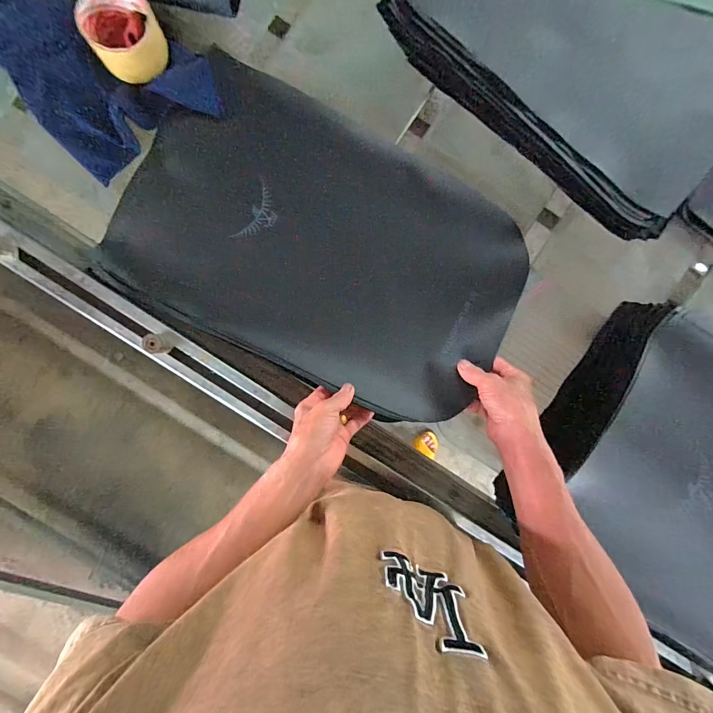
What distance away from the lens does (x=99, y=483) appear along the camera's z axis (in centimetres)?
117.0

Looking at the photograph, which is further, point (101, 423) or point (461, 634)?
point (101, 423)

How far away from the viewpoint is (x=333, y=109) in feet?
1.531

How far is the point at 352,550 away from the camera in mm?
260

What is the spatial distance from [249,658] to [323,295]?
383 millimetres

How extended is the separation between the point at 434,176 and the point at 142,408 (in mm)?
1141

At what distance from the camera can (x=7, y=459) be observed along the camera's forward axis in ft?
3.639

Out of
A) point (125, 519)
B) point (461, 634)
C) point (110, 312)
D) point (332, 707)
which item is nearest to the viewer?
point (332, 707)

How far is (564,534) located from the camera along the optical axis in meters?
0.328

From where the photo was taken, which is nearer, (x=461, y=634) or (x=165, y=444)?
(x=461, y=634)

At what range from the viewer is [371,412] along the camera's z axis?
43.7cm

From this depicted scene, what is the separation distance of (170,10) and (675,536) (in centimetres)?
93.6

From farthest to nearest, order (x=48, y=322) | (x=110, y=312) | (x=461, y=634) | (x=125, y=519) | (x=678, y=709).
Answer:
(x=125, y=519) > (x=48, y=322) > (x=110, y=312) > (x=678, y=709) > (x=461, y=634)

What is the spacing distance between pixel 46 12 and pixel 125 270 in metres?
0.301

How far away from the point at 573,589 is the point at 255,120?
0.622 meters

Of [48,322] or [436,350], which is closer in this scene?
[436,350]

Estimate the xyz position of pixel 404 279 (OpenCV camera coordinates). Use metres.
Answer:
(0.066, -0.107, 0.487)

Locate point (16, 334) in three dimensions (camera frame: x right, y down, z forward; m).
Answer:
(-1.034, -0.066, 1.053)

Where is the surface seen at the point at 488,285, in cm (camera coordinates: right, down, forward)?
(18.1, -9.7, 48.0)

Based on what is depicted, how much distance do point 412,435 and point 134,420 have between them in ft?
3.063

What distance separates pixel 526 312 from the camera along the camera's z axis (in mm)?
487

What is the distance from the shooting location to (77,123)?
0.420 meters

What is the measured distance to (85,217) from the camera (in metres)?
0.444
